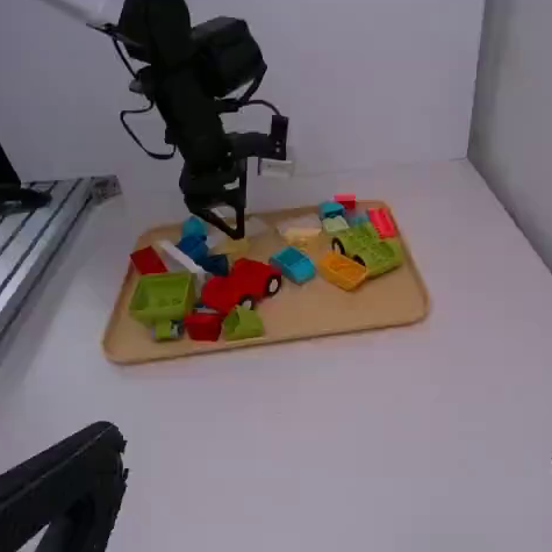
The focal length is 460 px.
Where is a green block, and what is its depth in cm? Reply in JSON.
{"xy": [242, 324], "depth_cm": 50.0}
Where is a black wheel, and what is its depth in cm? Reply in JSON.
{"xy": [273, 284], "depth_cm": 56.8}
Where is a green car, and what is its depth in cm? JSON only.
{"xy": [358, 243], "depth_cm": 60.8}
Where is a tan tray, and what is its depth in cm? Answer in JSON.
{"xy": [315, 308], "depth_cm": 55.0}
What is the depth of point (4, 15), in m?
0.63
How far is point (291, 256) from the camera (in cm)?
59.8
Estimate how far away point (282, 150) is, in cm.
53.0
